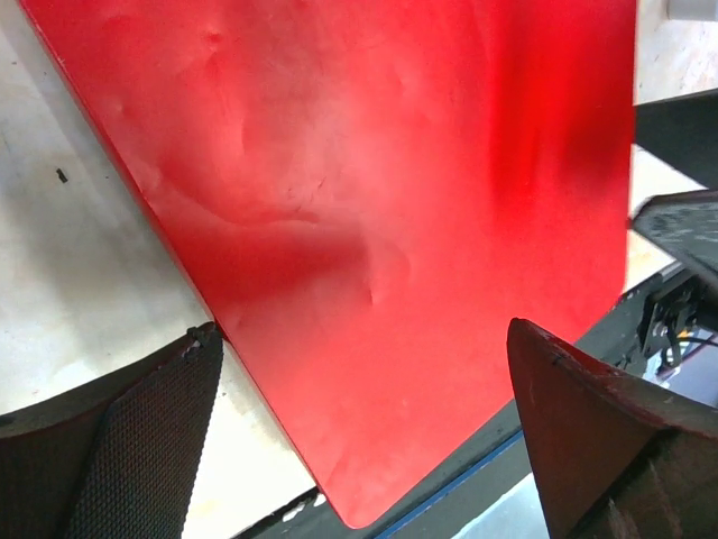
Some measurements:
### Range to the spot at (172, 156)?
Somewhere near 4.8 inches.

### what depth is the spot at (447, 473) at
The depth is 11.9 inches.

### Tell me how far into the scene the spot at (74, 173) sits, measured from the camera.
That's 5.0 inches.

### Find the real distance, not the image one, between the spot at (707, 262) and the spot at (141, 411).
That's roughly 6.9 inches.

